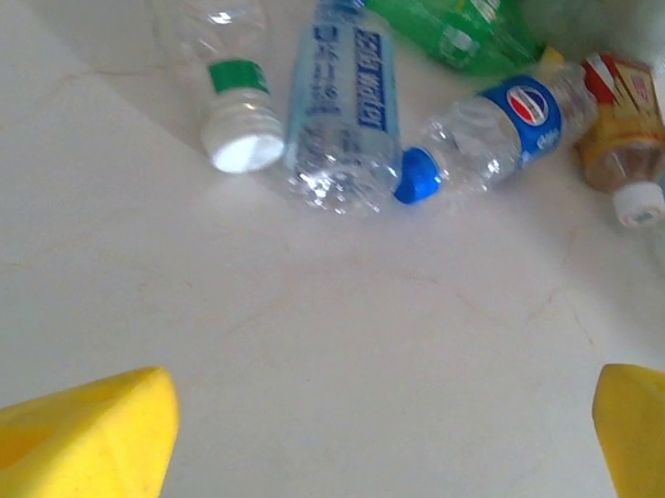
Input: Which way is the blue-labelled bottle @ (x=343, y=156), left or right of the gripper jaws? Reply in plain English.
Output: Left!
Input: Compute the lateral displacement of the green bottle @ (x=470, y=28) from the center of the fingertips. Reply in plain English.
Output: Roughly 61 millimetres to the right for the green bottle @ (x=470, y=28).
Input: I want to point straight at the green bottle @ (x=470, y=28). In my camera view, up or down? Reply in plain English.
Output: Shift up.
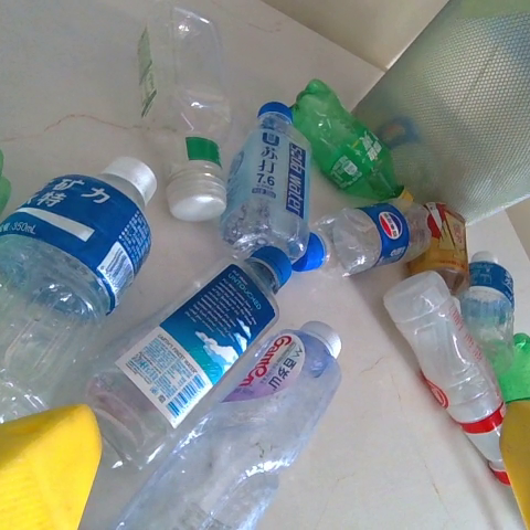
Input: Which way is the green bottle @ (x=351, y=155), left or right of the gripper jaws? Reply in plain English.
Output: Right!
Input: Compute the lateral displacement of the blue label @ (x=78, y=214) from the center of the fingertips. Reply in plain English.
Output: Roughly 100 millimetres to the left for the blue label @ (x=78, y=214).
